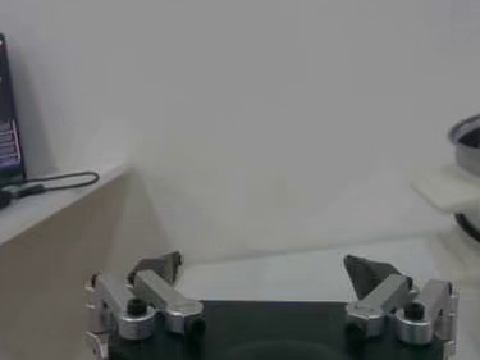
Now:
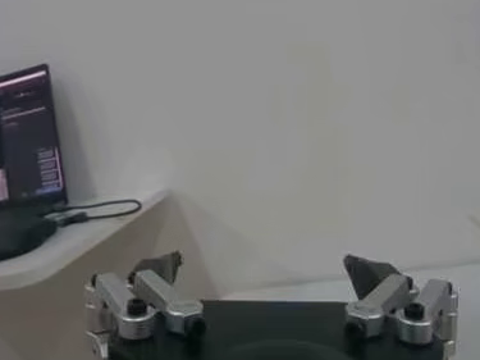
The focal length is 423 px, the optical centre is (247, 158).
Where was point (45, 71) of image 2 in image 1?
[1, 40]
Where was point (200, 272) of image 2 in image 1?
[162, 245]
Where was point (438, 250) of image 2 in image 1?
[391, 222]
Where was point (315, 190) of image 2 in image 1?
[275, 164]
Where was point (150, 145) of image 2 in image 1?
[111, 118]
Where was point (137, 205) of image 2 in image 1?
[95, 177]
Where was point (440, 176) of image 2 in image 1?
[395, 151]
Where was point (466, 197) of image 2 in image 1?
[419, 172]
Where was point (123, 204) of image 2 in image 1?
[81, 176]
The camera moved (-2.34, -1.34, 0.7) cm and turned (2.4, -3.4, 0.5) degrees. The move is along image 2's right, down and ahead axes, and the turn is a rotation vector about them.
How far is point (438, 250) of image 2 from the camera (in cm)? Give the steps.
In image 1: (391, 222)
Lens distortion: small
Corrected for the turn = (391, 222) rotated by (-2.4, 3.4, -0.5) degrees = (421, 241)
Parallax in x = 421 − 438 = -17 px
Pixels from centre = 421 − 247 = 174 px
Depth = (focal length × move right − pixels from centre × move ahead) ÷ parallax = (423 × (-2.34) − 174 × 0.7) ÷ (-17) = (-989.82 − 121.8) ÷ (-17) = -1111.62 ÷ (-17) = 65.4 cm
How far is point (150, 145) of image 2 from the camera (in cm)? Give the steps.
In image 1: (111, 118)
Lens distortion: small
Corrected for the turn = (111, 118) rotated by (-2.4, 3.4, -0.5) degrees = (138, 137)
Parallax in x = 138 − 150 = -12 px
Pixels from centre = 138 − 247 = -109 px
Depth = (focal length × move right − pixels from centre × move ahead) ÷ parallax = (423 × (-2.34) − (-109) × 0.7) ÷ (-12) = (-989.82 − (-76.3)) ÷ (-12) = -913.52 ÷ (-12) = 76.1 cm
